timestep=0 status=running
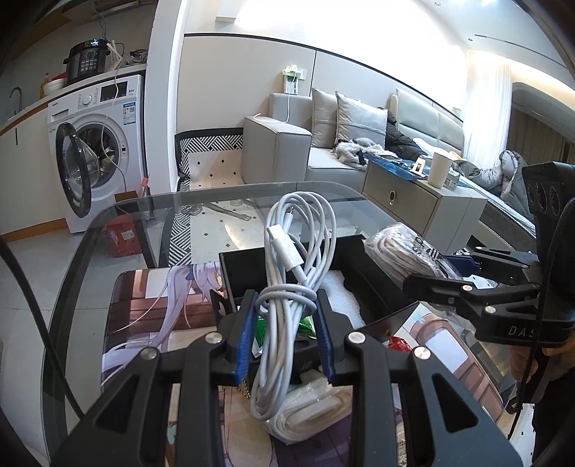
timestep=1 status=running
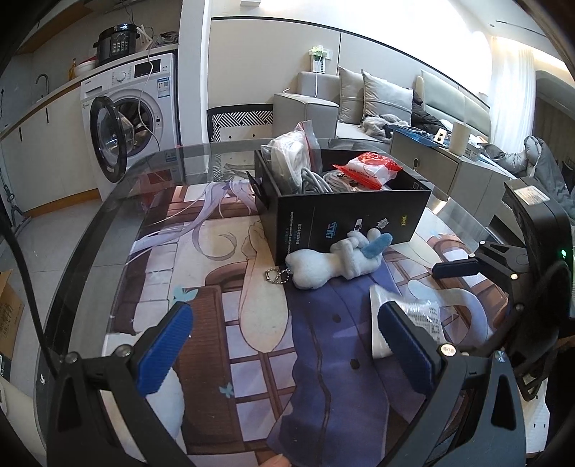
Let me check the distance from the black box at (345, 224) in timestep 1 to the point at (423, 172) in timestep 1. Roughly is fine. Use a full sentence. In the real scene, the black box at (345, 224) in timestep 1 and the point at (423, 172) in timestep 1 are separated by 82 cm, point to point.
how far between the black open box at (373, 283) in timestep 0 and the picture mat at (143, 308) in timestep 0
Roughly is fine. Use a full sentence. The black open box at (373, 283) in timestep 0 and the picture mat at (143, 308) in timestep 0 sit about 28 cm from each other.
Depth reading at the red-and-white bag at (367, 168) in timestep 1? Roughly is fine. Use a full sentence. The picture puts the red-and-white bag at (367, 168) in timestep 1 at a depth of 22 cm.
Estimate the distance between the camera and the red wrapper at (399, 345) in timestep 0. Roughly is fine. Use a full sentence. The red wrapper at (399, 345) in timestep 0 appears at a camera distance of 19 cm.
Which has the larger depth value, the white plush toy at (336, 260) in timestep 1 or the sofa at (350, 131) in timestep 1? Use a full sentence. Comparing the sofa at (350, 131) in timestep 1 and the white plush toy at (336, 260) in timestep 1, the more distant object is the sofa.
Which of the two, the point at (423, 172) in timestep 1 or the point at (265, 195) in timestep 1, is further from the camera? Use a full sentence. Of the point at (423, 172) in timestep 1 and the point at (265, 195) in timestep 1, the more remote from the camera is the point at (423, 172) in timestep 1.
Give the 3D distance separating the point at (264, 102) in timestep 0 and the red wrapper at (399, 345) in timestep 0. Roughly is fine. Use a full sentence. The distance of the point at (264, 102) in timestep 0 from the red wrapper at (399, 345) in timestep 0 is about 173 cm.
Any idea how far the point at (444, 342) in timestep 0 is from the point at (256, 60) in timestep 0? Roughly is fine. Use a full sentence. The point at (444, 342) in timestep 0 and the point at (256, 60) in timestep 0 sit about 182 cm from each other.
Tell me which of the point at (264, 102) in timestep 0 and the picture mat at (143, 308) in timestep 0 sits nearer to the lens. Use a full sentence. Of the point at (264, 102) in timestep 0 and the picture mat at (143, 308) in timestep 0, the camera is closer to the picture mat at (143, 308) in timestep 0.
